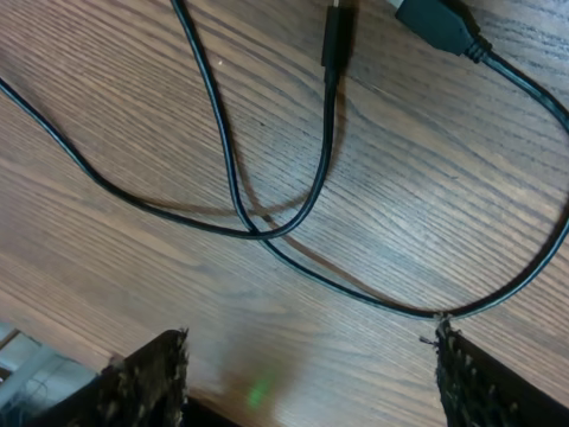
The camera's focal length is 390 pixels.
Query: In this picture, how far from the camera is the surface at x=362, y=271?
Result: 0.225 meters
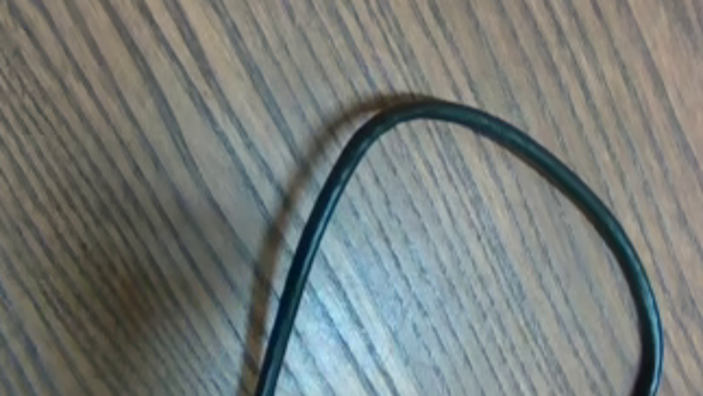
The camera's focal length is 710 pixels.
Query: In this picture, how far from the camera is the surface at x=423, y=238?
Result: 0.187 meters
